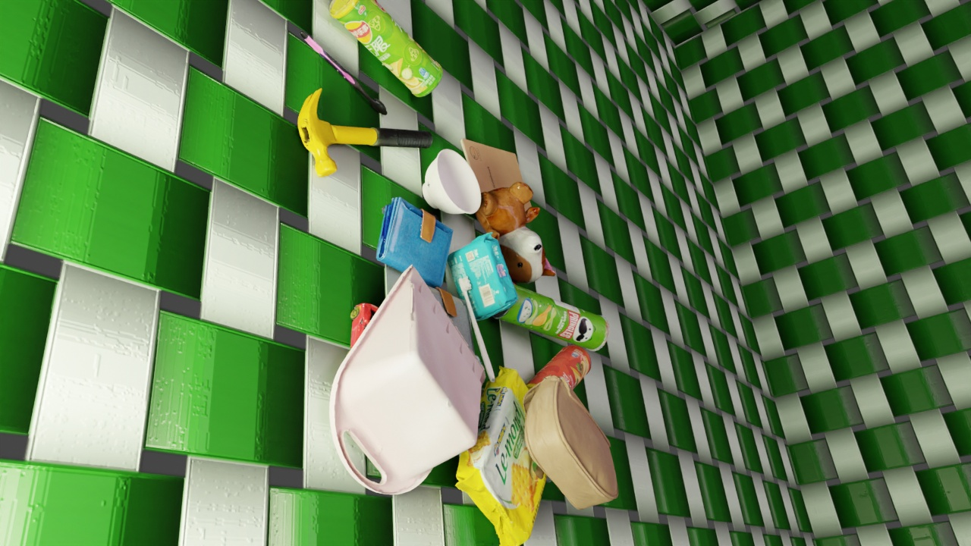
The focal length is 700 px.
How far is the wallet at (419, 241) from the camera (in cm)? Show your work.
Edge pixels: (381, 225), (447, 256)
True size ≈ 11.3 cm
Size in pixels = √((447 - 381)² + (256 - 225)²) = 73 px
Distance = focal length × true size / size in pixels = 700 × 11.3 / 73 = 108.4 cm
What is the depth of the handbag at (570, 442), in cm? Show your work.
Edge pixels: (529, 388), (610, 501)
True size ≈ 21.4 cm
Size in pixels = √((610 - 529)² + (501 - 388)²) = 139 px
Distance = focal length × true size / size in pixels = 700 × 21.4 / 139 = 107.8 cm
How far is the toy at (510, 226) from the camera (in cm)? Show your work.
Edge pixels: (500, 187), (530, 283)
True size ≈ 18.6 cm
Size in pixels = √((530 - 500)² + (283 - 187)²) = 101 px
Distance = focal length × true size / size in pixels = 700 × 18.6 / 101 = 128.9 cm
